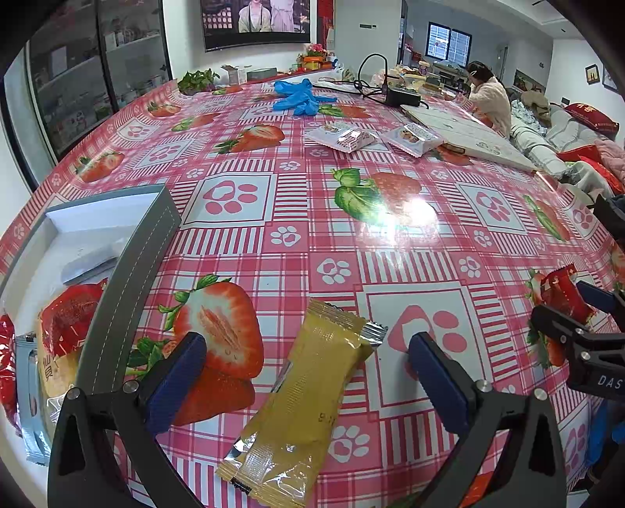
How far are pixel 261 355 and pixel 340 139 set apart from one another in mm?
213

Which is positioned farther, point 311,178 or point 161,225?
point 311,178

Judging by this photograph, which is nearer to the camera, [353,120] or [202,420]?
[202,420]

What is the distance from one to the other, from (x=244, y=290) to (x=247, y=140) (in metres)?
0.206

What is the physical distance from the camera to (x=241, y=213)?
172 millimetres

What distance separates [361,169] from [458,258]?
0.400 ft

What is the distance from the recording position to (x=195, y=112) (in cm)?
37.3

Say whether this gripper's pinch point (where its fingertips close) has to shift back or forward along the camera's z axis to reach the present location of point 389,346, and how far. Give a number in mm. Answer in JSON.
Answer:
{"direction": "back", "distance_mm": 18}

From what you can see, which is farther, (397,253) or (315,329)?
(397,253)

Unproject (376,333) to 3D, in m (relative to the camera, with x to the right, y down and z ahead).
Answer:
(0.031, 0.030, 0.102)

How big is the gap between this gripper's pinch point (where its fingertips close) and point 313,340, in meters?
0.030

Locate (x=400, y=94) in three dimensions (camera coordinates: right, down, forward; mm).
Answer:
(185, -339, 357)

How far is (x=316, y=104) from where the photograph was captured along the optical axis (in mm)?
327

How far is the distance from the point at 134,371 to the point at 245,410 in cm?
6.8

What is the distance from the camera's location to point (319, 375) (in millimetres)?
90

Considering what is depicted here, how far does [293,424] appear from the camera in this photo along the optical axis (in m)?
0.078

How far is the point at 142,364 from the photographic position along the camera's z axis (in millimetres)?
102

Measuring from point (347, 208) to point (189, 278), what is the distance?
0.121 m

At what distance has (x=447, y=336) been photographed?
11.4cm

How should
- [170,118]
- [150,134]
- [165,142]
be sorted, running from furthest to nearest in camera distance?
1. [170,118]
2. [150,134]
3. [165,142]

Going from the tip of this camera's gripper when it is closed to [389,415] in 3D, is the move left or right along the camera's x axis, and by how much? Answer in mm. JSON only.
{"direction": "right", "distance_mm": 39}

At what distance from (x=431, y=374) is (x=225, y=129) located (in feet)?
1.182

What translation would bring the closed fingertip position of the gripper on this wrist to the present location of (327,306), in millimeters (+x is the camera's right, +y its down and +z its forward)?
(10, -16, -18)

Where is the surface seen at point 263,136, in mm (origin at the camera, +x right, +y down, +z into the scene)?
(-53, -158, 257)

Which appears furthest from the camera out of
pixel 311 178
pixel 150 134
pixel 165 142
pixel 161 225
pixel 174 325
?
pixel 150 134

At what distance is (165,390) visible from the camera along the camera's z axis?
0.064m

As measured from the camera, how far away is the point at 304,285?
5.31 inches
